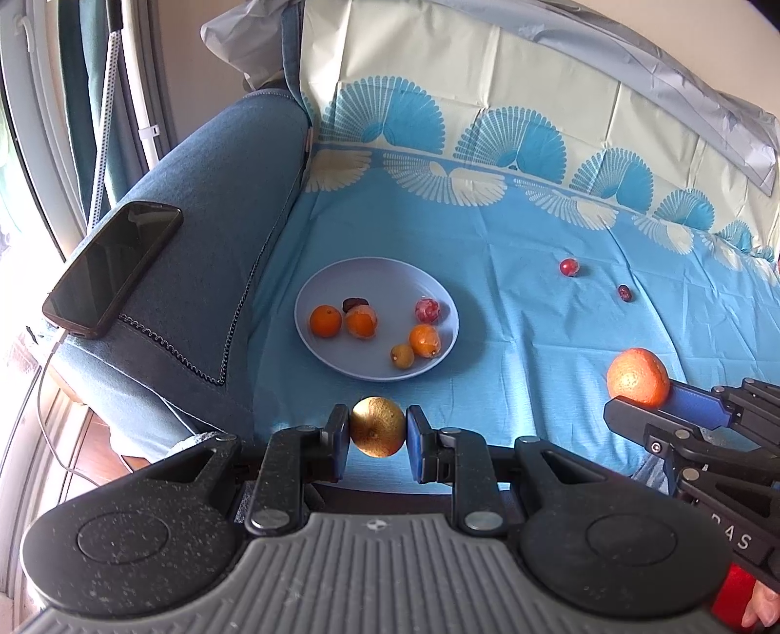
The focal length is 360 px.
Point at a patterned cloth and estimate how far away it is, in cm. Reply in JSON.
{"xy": [512, 311], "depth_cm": 49.4}
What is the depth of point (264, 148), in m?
0.502
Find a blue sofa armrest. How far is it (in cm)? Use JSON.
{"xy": [204, 205], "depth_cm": 35.5}
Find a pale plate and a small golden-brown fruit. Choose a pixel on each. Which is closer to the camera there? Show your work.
Pale plate: pixel (385, 278), depth ~ 49.7 cm
Small golden-brown fruit: pixel (377, 425), depth ~ 13.3 cm
Comparison: 13.3 < 49.7
Answer: small golden-brown fruit
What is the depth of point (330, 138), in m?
0.687
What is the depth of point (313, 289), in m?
0.458
